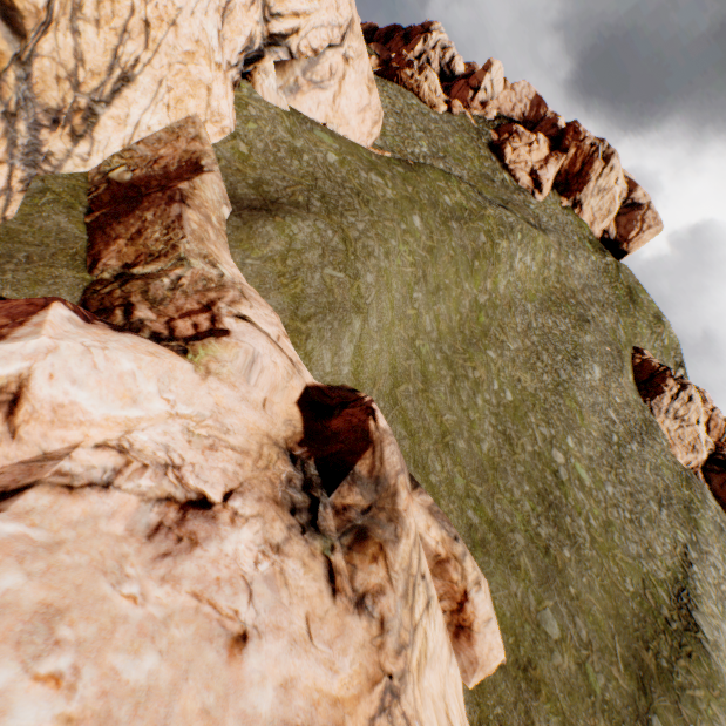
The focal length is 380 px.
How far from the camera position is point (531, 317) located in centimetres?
3812

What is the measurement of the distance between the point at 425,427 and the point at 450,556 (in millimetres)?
7763

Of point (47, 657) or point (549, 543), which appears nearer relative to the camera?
point (47, 657)

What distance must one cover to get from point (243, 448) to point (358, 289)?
1057cm

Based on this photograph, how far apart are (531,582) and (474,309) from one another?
19.1 meters

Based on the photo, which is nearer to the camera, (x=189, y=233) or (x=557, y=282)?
(x=189, y=233)

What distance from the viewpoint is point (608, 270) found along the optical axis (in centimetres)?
6236

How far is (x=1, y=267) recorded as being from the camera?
10360 mm

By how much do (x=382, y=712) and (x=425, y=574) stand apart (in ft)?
16.1

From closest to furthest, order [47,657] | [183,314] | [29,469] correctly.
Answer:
[47,657] → [29,469] → [183,314]

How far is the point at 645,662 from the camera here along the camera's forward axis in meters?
19.9

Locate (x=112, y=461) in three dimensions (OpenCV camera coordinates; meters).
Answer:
(-4.86, 1.91, 7.24)

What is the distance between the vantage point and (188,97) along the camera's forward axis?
15.8m

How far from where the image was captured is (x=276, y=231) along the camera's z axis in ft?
54.4

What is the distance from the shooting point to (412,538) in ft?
39.9

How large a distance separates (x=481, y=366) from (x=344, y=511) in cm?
1978

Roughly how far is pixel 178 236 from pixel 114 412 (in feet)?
24.3

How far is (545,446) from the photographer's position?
92.0ft

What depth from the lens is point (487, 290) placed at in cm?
3229

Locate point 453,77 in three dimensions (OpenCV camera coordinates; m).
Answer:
(17.68, -55.82, 73.26)

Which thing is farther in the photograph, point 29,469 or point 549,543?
point 549,543

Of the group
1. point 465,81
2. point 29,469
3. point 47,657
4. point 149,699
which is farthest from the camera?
point 465,81

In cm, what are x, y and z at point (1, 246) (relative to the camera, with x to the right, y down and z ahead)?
(-1050, -337, 1076)
